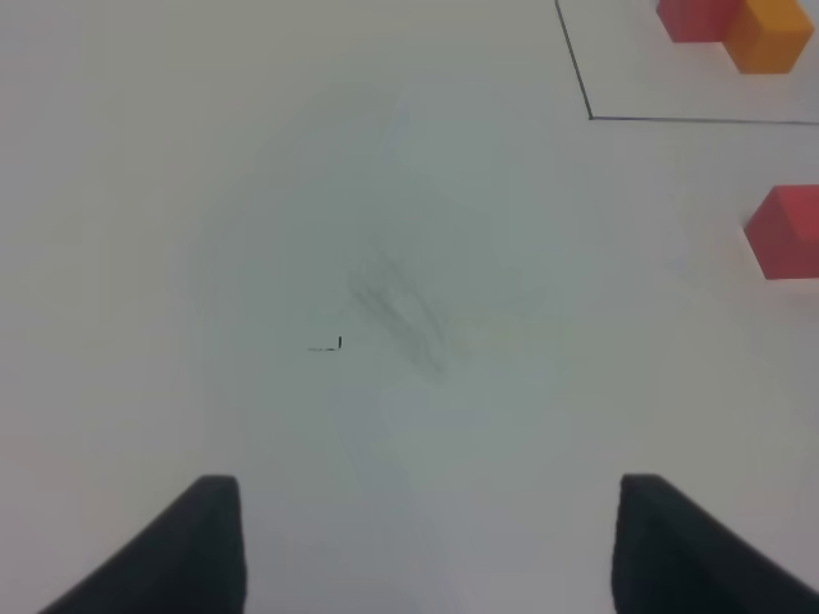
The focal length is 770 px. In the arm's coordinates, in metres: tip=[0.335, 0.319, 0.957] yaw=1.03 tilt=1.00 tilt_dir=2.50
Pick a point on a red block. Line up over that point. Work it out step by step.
Red block: at (783, 229)
Spot straight below the gripper: below the picture
Gap right in the picture ~ 0.250 m
Gap up in the picture ~ 0.253 m
Picture right, in the arm's axes = (cos(yaw), sin(yaw)) = (cos(1.03), sin(1.03)) = (0.515, 0.857)
Picture up, in the arm's axes = (-sin(yaw), cos(yaw)) = (-0.857, 0.515)
Move = gap right * picture right + gap up * picture up = 0.250 * (0.515, 0.857) + 0.253 * (-0.857, 0.515) = (-0.088, 0.345) m
Goal = tip + move = (0.335, 0.319) + (-0.088, 0.345) = (0.247, 0.664) m
Length of the move = sqrt((-0.088)**2 + 0.345**2) = 0.356 m
Lined up already (within 0.02 m)? 0.356 >= 0.02, so no
